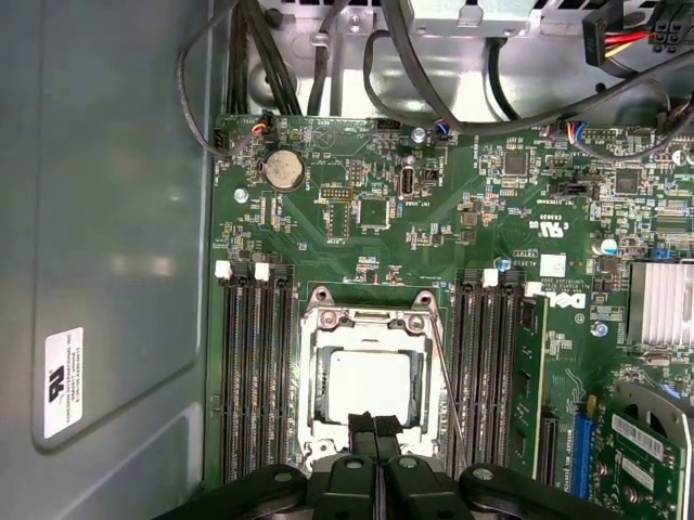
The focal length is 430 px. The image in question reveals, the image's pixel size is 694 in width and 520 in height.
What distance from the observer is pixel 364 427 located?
14.1cm

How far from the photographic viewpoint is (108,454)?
0.154 m

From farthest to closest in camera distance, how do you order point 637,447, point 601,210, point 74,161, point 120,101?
1. point 601,210
2. point 637,447
3. point 120,101
4. point 74,161

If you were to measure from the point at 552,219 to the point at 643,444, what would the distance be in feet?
0.367

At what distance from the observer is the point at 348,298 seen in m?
0.233

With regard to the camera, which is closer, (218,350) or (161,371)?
(161,371)

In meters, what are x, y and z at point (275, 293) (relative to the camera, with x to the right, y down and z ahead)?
(-0.039, 0.015, 0.233)

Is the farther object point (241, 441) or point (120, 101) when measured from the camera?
point (241, 441)

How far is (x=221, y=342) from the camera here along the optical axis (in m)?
0.237

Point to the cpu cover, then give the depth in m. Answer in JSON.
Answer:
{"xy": [322, 369], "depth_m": 0.233}

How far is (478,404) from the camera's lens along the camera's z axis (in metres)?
0.227

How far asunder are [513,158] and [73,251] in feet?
0.668

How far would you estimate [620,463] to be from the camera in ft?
0.628

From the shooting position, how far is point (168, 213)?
0.193 meters

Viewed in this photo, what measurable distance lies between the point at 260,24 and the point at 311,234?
12.0cm

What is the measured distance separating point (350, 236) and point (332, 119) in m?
0.064

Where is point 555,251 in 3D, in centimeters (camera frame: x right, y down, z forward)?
(11.1, -0.7, 22.6)

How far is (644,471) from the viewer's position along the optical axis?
175 millimetres
